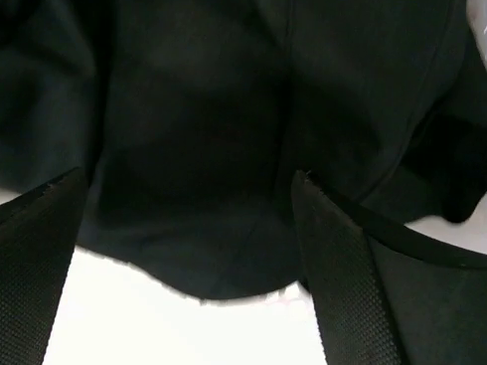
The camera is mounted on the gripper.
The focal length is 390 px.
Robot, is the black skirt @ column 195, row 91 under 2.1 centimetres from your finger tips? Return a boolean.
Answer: false
